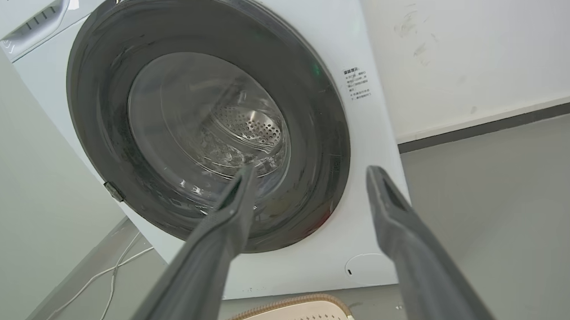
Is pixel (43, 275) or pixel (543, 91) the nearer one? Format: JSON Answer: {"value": "pixel (543, 91)"}
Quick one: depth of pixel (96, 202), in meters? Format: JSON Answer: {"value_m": 1.345}
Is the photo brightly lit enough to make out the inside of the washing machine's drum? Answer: Yes, there is enough light to see the metal drum through the glass.
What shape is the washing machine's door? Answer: Round
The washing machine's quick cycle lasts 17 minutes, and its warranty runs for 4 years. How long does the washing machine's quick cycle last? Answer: 17 minutes
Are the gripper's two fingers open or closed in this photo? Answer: Open
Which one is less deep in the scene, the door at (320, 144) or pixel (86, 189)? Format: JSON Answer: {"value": "door at (320, 144)"}
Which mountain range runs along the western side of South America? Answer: The Andes run along the western side of South America.
